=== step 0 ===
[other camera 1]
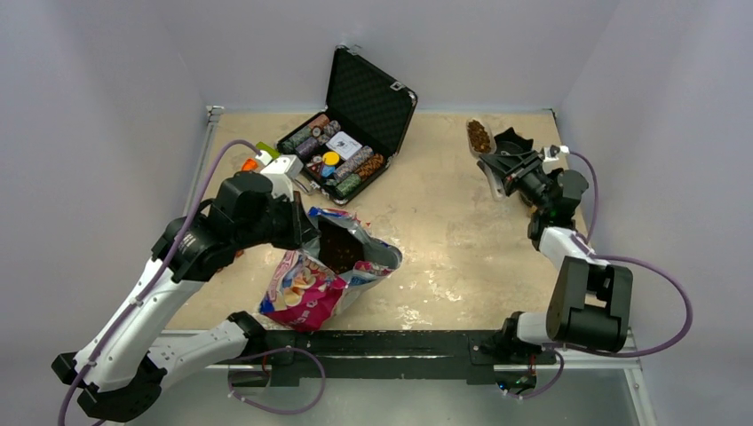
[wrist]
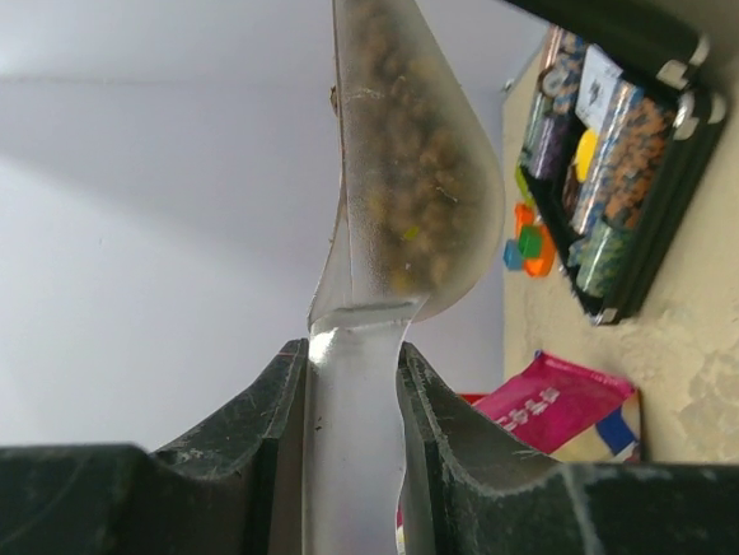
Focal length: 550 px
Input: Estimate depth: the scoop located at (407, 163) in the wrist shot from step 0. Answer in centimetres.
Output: ~11.4 centimeters
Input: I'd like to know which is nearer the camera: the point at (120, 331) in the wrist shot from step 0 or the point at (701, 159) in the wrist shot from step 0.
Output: the point at (701, 159) in the wrist shot from step 0
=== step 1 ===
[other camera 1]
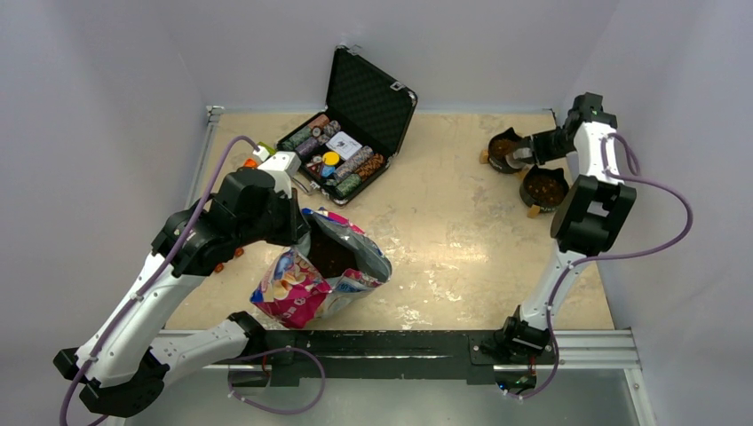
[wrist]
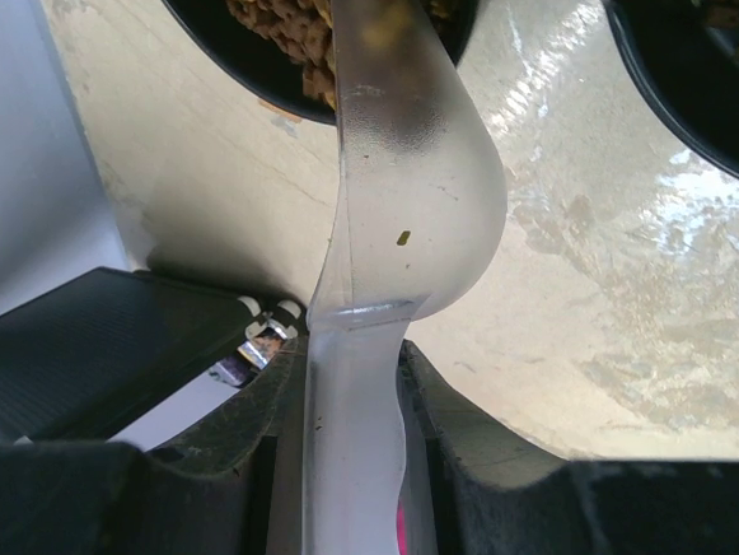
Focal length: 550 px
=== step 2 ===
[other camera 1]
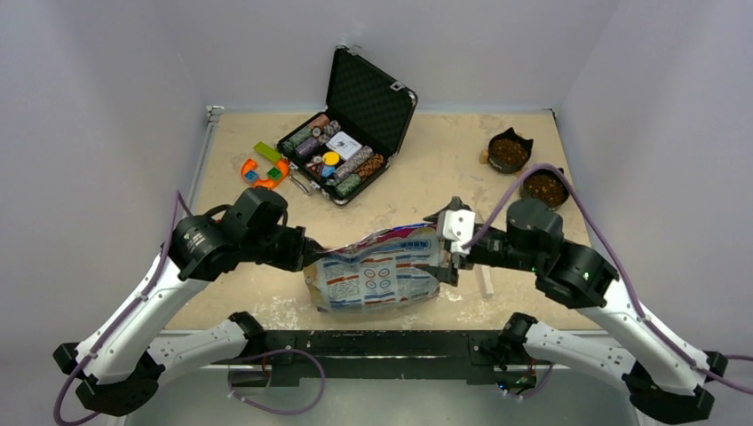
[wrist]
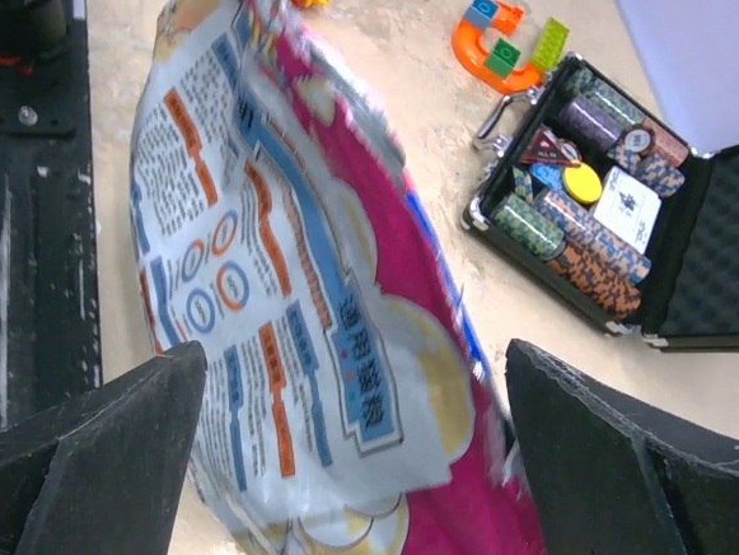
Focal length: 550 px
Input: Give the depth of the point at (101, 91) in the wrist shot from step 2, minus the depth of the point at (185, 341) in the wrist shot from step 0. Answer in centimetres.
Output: -45.5 centimeters
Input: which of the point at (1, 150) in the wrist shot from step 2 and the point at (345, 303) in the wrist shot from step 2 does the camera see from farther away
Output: the point at (1, 150) in the wrist shot from step 2
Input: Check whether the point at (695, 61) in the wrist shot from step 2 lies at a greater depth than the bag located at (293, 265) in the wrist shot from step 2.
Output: yes
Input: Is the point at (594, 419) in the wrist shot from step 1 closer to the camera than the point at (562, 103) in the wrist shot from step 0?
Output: yes
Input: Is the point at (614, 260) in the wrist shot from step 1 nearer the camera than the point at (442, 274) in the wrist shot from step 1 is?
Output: no
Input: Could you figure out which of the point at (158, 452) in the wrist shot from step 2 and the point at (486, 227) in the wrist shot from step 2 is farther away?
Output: the point at (486, 227) in the wrist shot from step 2
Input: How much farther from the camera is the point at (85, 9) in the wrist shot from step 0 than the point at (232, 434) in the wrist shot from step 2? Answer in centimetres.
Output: 49.8 centimeters
